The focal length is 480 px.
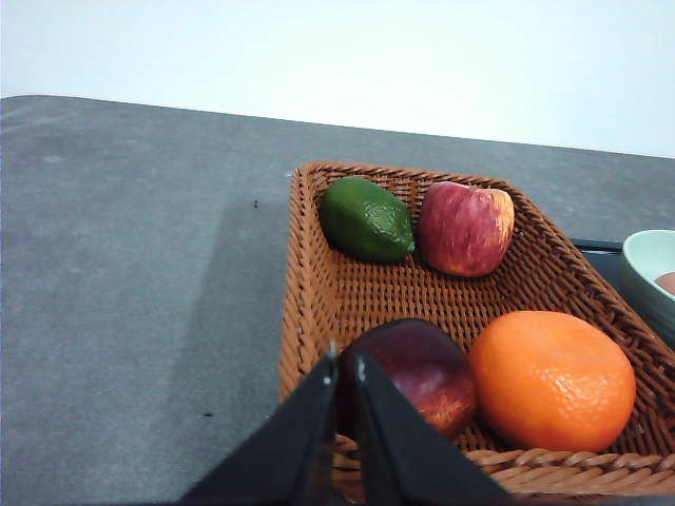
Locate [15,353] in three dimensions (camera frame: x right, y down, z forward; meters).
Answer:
(-0.188, 0.057, 0.269)

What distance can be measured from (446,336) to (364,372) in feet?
0.403

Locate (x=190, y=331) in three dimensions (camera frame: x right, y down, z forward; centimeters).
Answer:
(-10.1, 5.0, 30.3)

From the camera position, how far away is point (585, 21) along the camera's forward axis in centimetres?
66.6

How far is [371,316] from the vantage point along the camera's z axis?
32.2cm

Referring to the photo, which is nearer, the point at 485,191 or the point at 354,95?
the point at 485,191

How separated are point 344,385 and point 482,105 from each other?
61.5cm

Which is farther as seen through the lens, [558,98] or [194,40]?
[558,98]

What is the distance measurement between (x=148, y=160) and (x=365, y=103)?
12.79 inches

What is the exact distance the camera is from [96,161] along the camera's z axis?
0.496m

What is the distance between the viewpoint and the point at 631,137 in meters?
0.768

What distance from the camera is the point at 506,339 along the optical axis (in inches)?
9.18

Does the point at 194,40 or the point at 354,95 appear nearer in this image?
the point at 194,40

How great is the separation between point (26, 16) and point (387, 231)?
57.6 centimetres

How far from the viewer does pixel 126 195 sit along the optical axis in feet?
1.452

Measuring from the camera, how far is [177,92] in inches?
26.30

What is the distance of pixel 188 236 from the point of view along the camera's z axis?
39.7cm

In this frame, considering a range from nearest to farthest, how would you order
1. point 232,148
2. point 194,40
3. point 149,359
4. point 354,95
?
point 149,359, point 232,148, point 194,40, point 354,95

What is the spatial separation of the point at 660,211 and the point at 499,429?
0.493 meters

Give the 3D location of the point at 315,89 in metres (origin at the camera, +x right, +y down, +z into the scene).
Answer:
(-0.050, -0.233, 0.683)

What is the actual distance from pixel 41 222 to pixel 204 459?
0.265 metres

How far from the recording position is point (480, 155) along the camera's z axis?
68.2 cm

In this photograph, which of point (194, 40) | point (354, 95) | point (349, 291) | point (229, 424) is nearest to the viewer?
point (229, 424)
